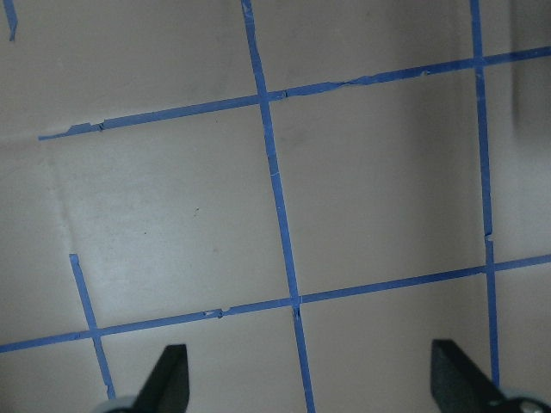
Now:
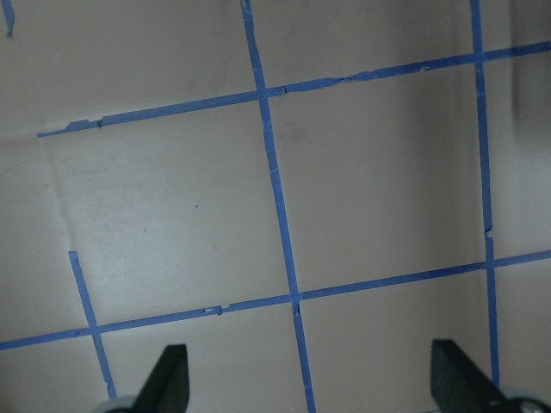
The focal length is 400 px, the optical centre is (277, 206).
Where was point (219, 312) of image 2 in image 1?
[220, 316]
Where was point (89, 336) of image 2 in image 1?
[90, 339]
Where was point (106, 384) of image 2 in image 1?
[106, 386]
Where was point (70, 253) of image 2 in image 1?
[70, 256]
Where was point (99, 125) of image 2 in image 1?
[100, 128]
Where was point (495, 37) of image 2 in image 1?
[495, 42]
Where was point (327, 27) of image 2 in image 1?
[328, 31]
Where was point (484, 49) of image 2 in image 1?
[484, 54]
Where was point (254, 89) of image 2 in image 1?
[255, 93]
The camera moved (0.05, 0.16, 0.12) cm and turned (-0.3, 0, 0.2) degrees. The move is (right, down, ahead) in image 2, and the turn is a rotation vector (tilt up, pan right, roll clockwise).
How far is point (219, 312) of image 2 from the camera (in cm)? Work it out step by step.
Same point in image 1: (220, 316)
Lens distortion: small
With the camera's turn undone = (220, 316) rotated by (0.3, 0, -0.2) degrees = (220, 314)
Parallax in y = 314 − 312 = 2 px, too small to triangulate
Depth ≈ 48.4 cm
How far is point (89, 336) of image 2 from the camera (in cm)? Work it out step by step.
Same point in image 1: (90, 339)
Lens distortion: small
With the camera's turn undone = (90, 339) rotated by (0.3, 0, -0.2) degrees = (91, 337)
Parallax in x = 91 − 89 = 2 px, too small to triangulate
Depth ≈ 48.7 cm
